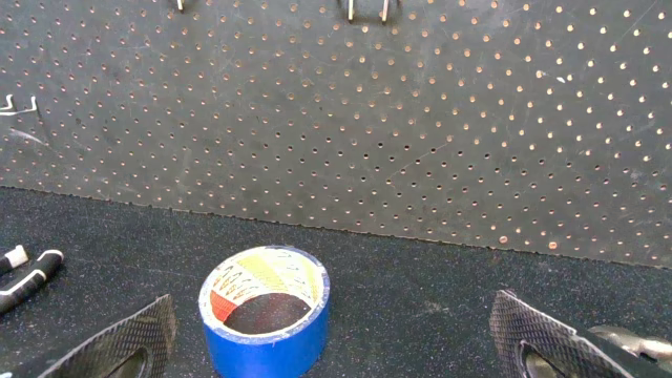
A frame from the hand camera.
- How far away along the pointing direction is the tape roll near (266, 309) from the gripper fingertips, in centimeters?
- 13.3 cm
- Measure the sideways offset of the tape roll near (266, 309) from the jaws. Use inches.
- Left 2.4 in
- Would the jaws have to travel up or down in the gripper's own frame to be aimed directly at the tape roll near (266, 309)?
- Down
